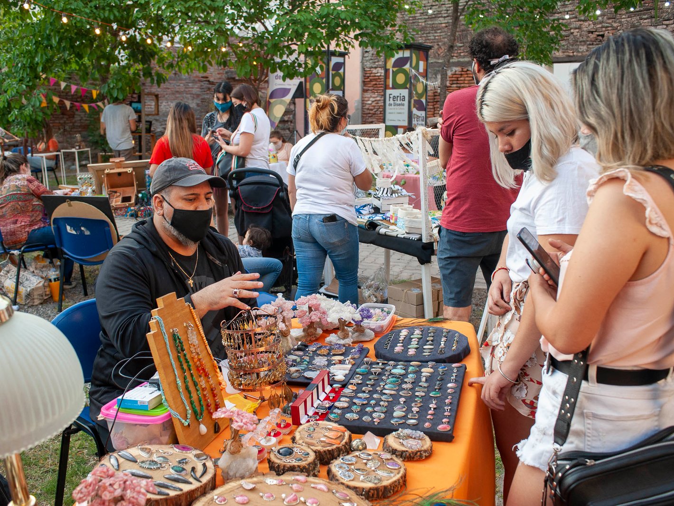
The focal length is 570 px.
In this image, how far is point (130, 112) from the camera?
456 inches

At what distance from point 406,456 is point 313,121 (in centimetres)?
292

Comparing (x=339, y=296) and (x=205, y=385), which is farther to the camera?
(x=339, y=296)

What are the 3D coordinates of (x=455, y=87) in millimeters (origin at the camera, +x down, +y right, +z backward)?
(-4743, 3398, -16363)

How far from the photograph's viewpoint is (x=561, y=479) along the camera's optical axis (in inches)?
50.3

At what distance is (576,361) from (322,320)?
116cm

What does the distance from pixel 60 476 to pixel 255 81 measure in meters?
9.31

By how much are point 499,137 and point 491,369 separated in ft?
2.70

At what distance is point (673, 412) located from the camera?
1.28 metres

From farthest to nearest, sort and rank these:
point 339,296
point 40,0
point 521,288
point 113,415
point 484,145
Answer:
point 40,0 → point 339,296 → point 484,145 → point 521,288 → point 113,415

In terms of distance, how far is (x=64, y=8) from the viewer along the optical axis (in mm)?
9146

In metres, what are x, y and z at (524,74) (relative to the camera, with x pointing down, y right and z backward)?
(-0.59, 0.62, -1.87)

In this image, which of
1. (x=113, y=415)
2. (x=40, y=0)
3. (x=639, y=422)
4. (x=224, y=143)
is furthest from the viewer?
(x=40, y=0)

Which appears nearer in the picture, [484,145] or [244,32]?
[484,145]

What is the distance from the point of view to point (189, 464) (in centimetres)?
134

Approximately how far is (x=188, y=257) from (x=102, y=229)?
133 inches

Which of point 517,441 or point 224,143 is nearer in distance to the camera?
point 517,441

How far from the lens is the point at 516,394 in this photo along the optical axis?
1904 mm

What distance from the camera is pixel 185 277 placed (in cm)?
226

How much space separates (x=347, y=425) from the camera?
161 cm

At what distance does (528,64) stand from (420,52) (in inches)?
417

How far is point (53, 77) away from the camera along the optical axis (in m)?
11.1

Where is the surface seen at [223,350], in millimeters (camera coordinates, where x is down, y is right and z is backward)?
(398, -463, -2304)
